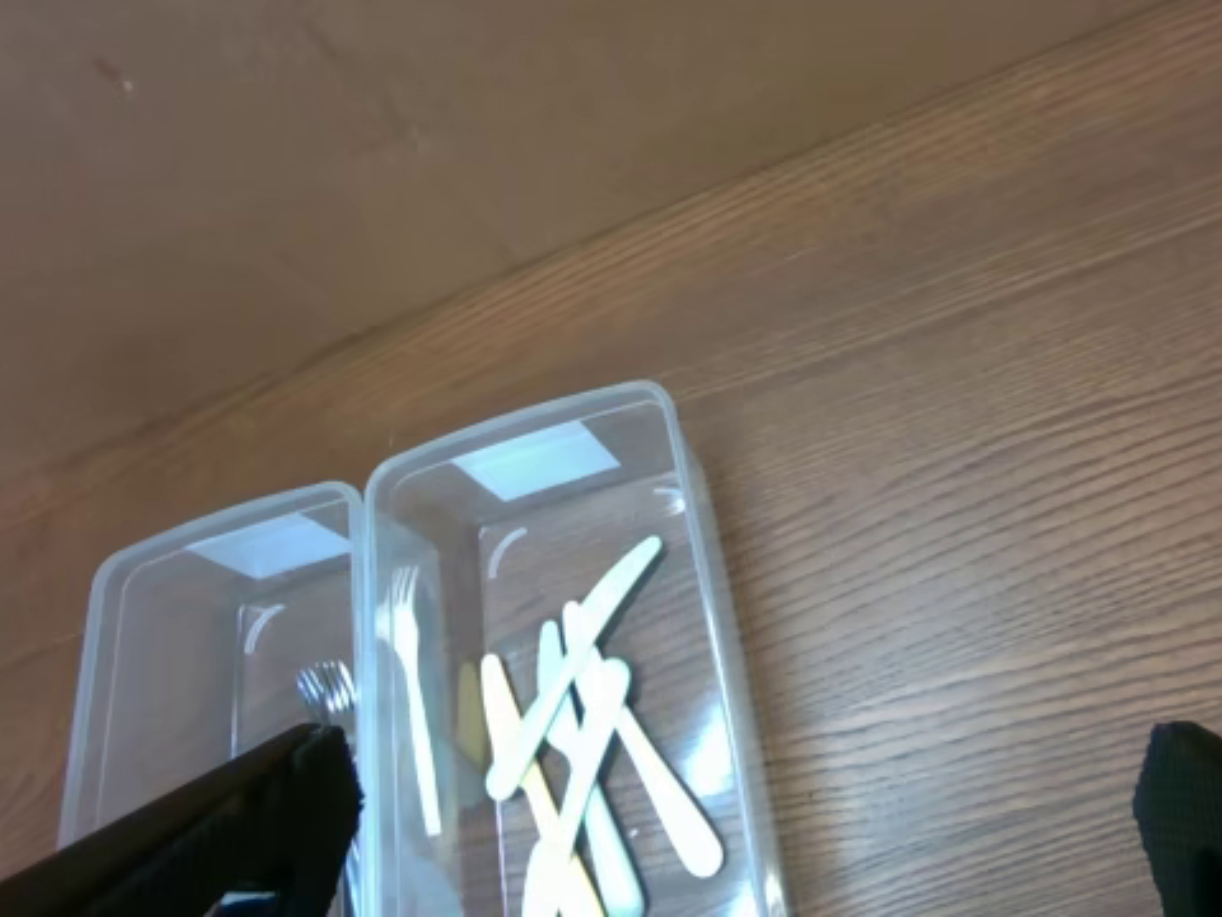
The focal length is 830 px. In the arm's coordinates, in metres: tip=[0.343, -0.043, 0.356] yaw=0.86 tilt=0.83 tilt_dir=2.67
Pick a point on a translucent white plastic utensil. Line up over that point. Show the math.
Translucent white plastic utensil: pixel (696, 841)
Going straight down, the gripper lands at: (914, 771)
Gap right in the picture ~ -0.115 m
Gap up in the picture ~ -0.036 m
Picture right, in the arm's axes = (cos(yaw), sin(yaw)) = (cos(0.86), sin(0.86)) = (0.652, 0.758)
Picture up, in the arm's axes = (-sin(yaw), cos(yaw)) = (-0.758, 0.652)
Move = gap right * picture right + gap up * picture up = -0.115 * (0.652, 0.758) + (-0.036) * (-0.758, 0.652) = (-0.048, -0.111) m
Target = tip + move = (0.343, -0.043) + (-0.048, -0.111) = (0.295, -0.154) m
Distance to move = sqrt((-0.048)**2 + (-0.111)**2) = 0.121 m
Lined up before moving (within 0.02 m)? 0.121 >= 0.02, so no
